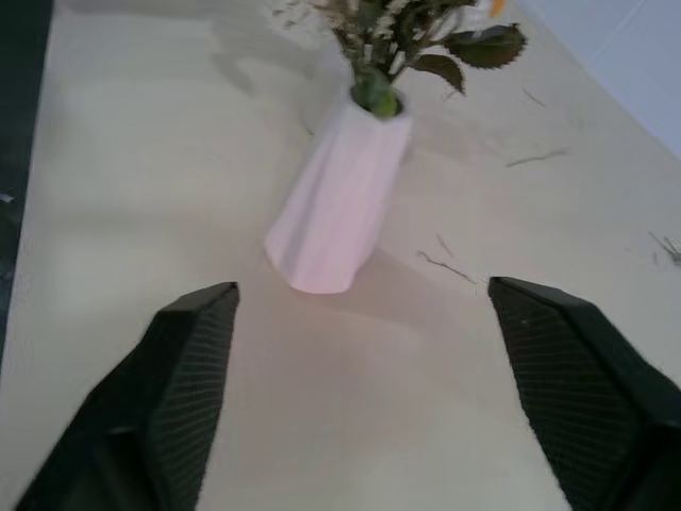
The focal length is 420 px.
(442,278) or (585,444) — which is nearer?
(585,444)

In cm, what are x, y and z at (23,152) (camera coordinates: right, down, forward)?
(-23.5, -7.7, 31.4)

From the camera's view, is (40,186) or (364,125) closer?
(364,125)

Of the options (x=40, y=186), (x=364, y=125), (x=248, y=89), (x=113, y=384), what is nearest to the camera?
(x=113, y=384)

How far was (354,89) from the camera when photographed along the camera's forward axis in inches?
8.93

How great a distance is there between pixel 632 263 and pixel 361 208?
1.151ft

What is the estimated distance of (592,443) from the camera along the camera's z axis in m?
0.066

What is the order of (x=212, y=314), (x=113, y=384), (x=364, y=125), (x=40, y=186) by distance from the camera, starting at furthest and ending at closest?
(x=40, y=186)
(x=364, y=125)
(x=212, y=314)
(x=113, y=384)

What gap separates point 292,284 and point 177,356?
0.236 meters

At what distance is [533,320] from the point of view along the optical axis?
0.084 metres

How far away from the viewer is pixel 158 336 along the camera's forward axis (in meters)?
0.071

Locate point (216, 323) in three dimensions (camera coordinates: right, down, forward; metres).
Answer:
(-0.024, 0.014, 0.086)

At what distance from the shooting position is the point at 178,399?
0.065 meters

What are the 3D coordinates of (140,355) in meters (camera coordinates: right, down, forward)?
(-0.032, 0.016, 0.068)

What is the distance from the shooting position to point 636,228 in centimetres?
48.0

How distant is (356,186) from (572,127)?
0.486 m

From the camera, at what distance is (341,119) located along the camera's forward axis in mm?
220

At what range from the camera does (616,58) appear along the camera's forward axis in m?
0.690

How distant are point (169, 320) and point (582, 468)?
0.075 m

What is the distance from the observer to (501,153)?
0.490 metres

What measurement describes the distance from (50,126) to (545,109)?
1.945ft

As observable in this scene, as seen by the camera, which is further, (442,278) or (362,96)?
(442,278)
